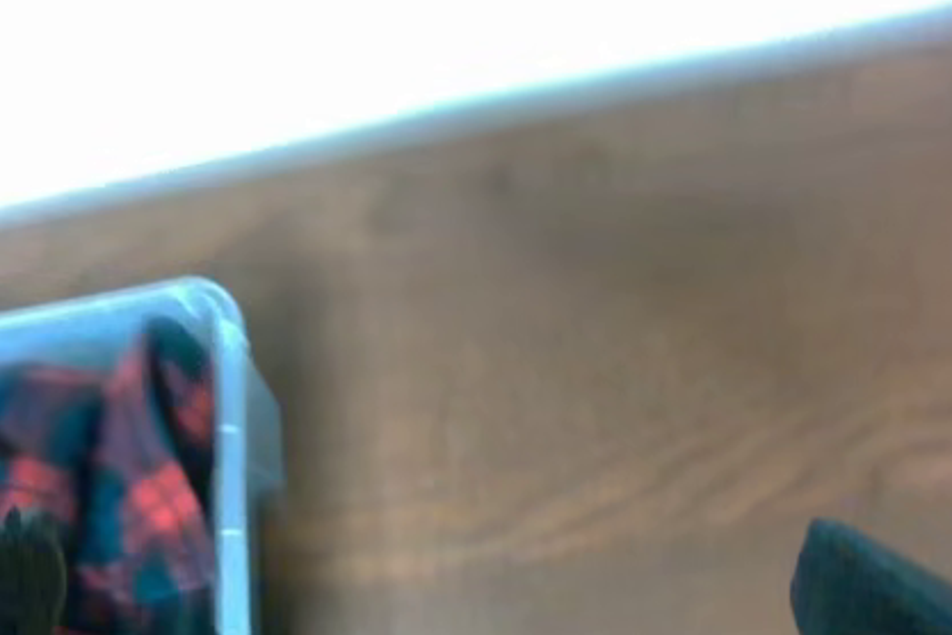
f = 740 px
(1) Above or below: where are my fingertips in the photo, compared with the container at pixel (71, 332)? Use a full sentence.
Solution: In the photo, the fingertips are below the container at pixel (71, 332).
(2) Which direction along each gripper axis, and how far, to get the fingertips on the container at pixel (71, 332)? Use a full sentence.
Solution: The fingertips will meet the container at pixel (71, 332) after a gripper-frame move of 19.8 centimetres to the left, 11.2 centimetres down and 29.0 centimetres forward.
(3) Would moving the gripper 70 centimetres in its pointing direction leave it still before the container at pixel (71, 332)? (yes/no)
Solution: No
